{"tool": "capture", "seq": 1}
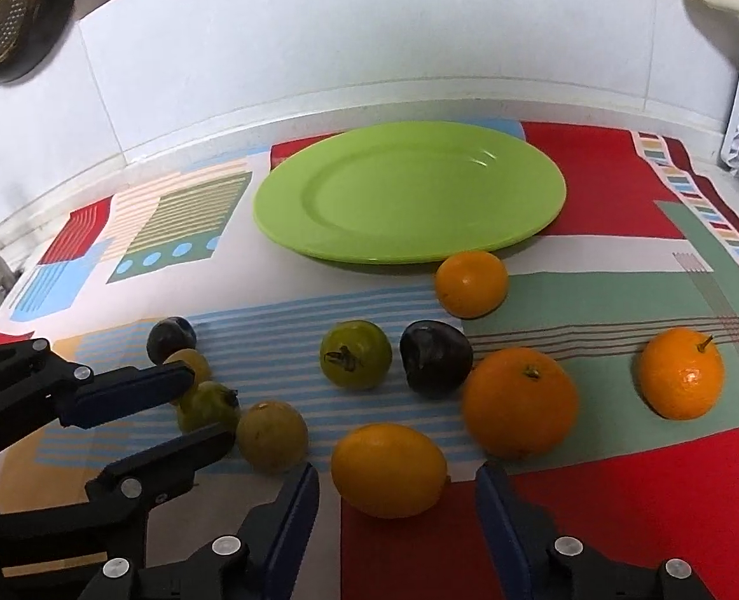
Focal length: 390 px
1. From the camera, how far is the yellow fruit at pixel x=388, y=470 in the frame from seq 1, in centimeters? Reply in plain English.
The camera sees the yellow fruit at pixel x=388, y=470 in the frame from seq 1 at a depth of 10.8 cm.
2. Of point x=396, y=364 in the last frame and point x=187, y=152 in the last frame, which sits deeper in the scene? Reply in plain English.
Of point x=396, y=364 in the last frame and point x=187, y=152 in the last frame, the camera is farther from point x=187, y=152 in the last frame.
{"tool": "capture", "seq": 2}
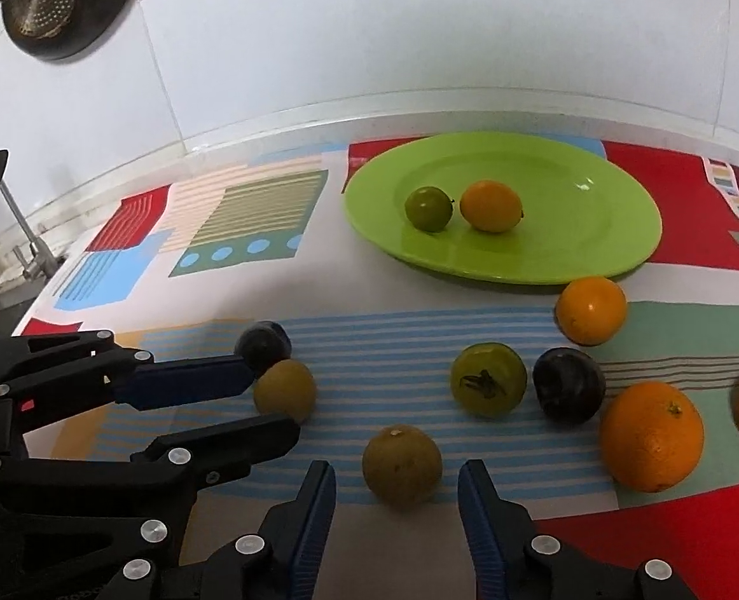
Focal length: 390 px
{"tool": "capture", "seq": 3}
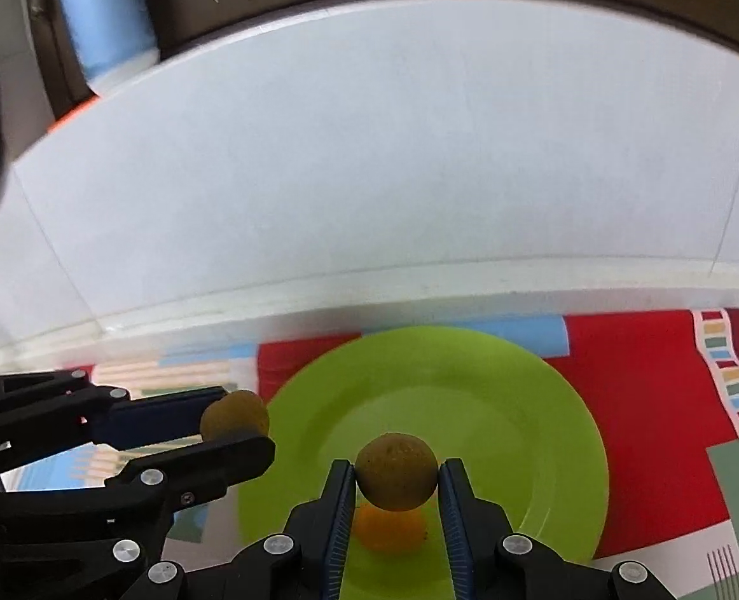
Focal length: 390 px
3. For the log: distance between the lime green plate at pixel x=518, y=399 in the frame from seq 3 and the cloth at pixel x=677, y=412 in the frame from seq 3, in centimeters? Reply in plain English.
A straight line from the lime green plate at pixel x=518, y=399 in the frame from seq 3 to the cloth at pixel x=677, y=412 in the frame from seq 3 would be 12.6 cm long.
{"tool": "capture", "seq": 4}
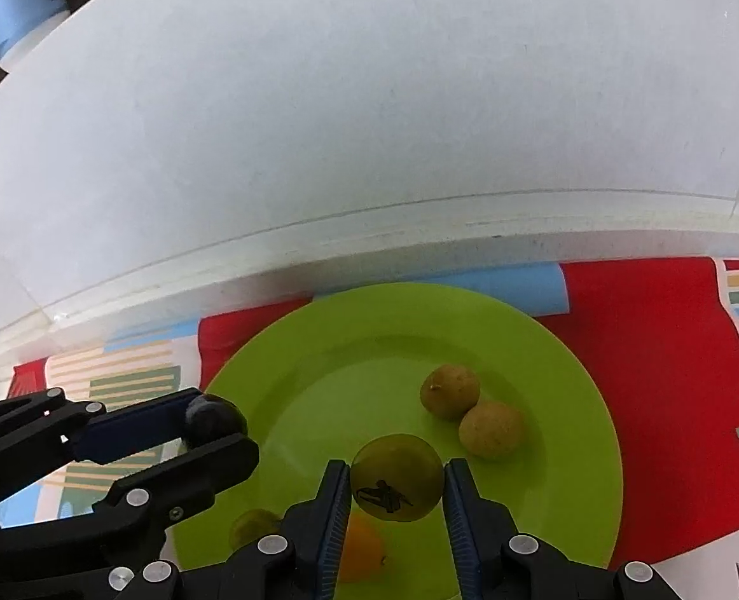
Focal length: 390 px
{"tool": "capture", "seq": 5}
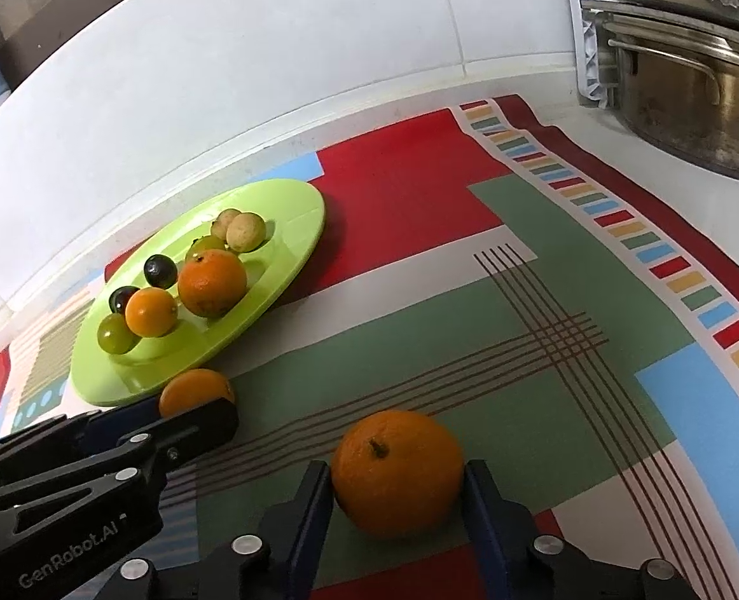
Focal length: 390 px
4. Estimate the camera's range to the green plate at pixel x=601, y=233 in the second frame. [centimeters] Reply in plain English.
The green plate at pixel x=601, y=233 in the second frame lies at roughly 21.2 cm from the camera.
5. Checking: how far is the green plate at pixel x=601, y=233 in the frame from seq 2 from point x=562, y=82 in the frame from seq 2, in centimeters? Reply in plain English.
Point x=562, y=82 in the frame from seq 2 lies at a distance from the green plate at pixel x=601, y=233 in the frame from seq 2 of about 19.5 cm.
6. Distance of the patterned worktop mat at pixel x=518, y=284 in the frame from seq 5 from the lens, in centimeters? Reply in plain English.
The depth of the patterned worktop mat at pixel x=518, y=284 in the frame from seq 5 is 17.6 cm.
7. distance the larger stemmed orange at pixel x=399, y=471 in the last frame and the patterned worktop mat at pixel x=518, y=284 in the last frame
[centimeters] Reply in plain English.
The larger stemmed orange at pixel x=399, y=471 in the last frame and the patterned worktop mat at pixel x=518, y=284 in the last frame are 11.5 cm apart.
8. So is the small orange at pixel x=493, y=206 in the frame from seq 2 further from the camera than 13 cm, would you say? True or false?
True
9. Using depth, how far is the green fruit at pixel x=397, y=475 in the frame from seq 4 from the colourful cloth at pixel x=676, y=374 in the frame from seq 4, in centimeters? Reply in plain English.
The segment joining the green fruit at pixel x=397, y=475 in the frame from seq 4 and the colourful cloth at pixel x=676, y=374 in the frame from seq 4 has a length of 18.2 cm.
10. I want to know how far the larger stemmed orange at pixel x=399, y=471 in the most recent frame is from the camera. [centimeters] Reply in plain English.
The camera is separated from the larger stemmed orange at pixel x=399, y=471 in the most recent frame by 9.5 cm.
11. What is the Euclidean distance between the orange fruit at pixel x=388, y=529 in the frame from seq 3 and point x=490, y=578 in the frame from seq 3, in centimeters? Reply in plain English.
A straight line from the orange fruit at pixel x=388, y=529 in the frame from seq 3 to point x=490, y=578 in the frame from seq 3 would be 12.1 cm long.
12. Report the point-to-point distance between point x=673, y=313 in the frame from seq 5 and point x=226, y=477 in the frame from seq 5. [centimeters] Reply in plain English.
Taking depth into account, point x=673, y=313 in the frame from seq 5 and point x=226, y=477 in the frame from seq 5 are 21.1 cm apart.
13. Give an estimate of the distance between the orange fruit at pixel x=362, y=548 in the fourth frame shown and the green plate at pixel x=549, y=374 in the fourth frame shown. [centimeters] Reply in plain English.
Straight-line distance, the orange fruit at pixel x=362, y=548 in the fourth frame shown to the green plate at pixel x=549, y=374 in the fourth frame shown: 11.9 cm.
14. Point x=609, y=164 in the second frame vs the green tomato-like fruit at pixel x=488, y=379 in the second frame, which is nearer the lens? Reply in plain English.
Between point x=609, y=164 in the second frame and the green tomato-like fruit at pixel x=488, y=379 in the second frame, the lens is nearest to the green tomato-like fruit at pixel x=488, y=379 in the second frame.
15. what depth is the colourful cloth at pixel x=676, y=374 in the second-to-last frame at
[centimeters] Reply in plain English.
The camera depth at the colourful cloth at pixel x=676, y=374 in the second-to-last frame is 17.0 cm.
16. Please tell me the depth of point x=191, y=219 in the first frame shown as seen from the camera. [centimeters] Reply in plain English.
Point x=191, y=219 in the first frame shown appears at a camera distance of 31.4 cm.
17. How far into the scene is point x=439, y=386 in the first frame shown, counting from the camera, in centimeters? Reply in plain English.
Point x=439, y=386 in the first frame shown is at a depth of 14.5 cm.
